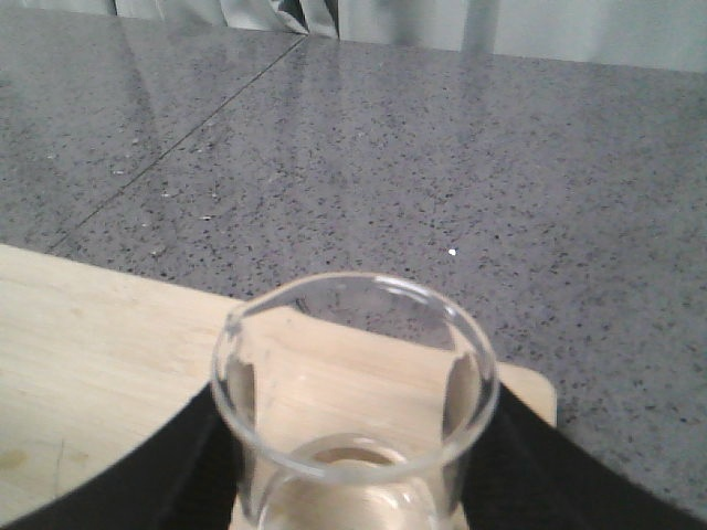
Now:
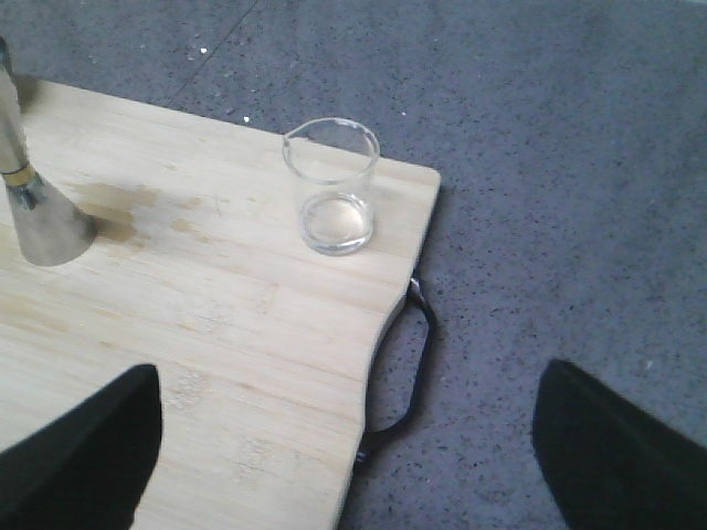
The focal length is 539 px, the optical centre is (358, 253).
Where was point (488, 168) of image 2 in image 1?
[631, 357]
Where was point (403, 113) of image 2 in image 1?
[451, 251]
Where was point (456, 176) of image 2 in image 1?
[573, 375]
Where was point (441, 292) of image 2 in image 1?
out of view
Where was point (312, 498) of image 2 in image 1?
out of view
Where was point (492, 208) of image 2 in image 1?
[667, 455]
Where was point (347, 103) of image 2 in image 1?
[356, 235]
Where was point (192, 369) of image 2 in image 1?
out of view
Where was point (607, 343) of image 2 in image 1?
out of view
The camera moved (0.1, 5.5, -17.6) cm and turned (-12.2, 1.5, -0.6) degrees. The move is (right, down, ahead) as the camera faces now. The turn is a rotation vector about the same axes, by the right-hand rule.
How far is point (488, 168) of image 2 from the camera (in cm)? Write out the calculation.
Match in image 1: (631, 357)
Lens distortion: small
Corrected for the turn = (631, 357) rotated by (12.2, -1.5, 0.6) degrees = (608, 243)
Shift in x = 608 − 488 = 120 px
Pixels from centre = 608 − 358 = 250 px
Depth = (focal length × move right − pixels from centre × move ahead) / shift = (539 × 0.1 − 250 × (-17.6)) / 120 = (53.9 − (-4400)) / 120 = 4453.9 / 120 = 37.1 cm
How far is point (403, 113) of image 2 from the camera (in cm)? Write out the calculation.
Match in image 1: (451, 251)
Lens distortion: small
Corrected for the turn = (451, 251) rotated by (12.2, -1.5, 0.6) degrees = (439, 136)
Shift in x = 439 − 403 = 36 px
Pixels from centre = 439 − 358 = 81 px
Depth = (focal length × move right − pixels from centre × move ahead) / shift = (539 × 0.1 − 81 × (-17.6)) / 36 = (53.9 − (-1425.6)) / 36 = 1479.5 / 36 = 41.1 cm
